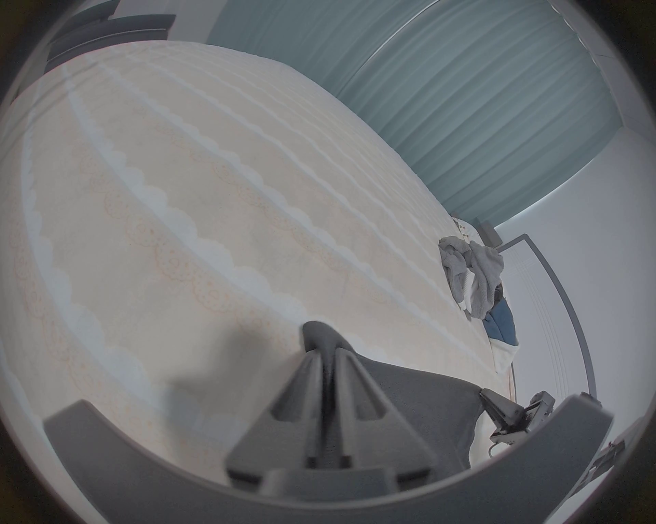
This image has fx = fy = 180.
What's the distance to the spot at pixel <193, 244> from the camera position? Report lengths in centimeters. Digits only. 9.0
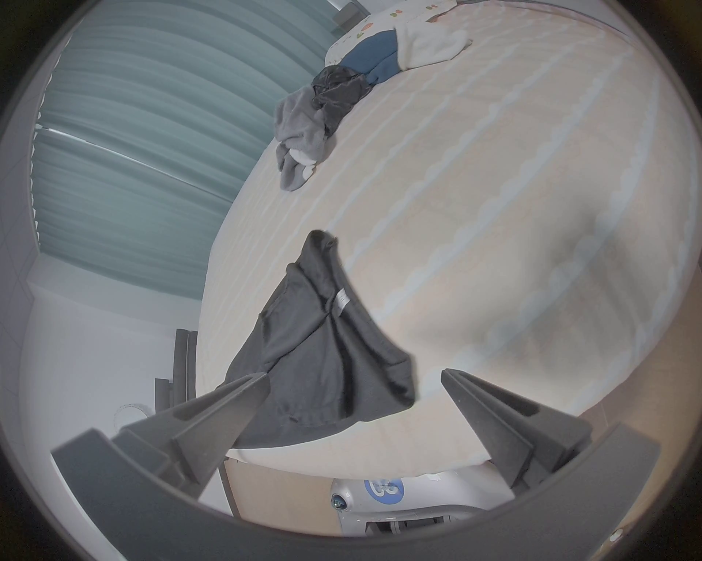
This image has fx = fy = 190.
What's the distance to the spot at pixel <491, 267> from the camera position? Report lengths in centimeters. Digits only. 12.0
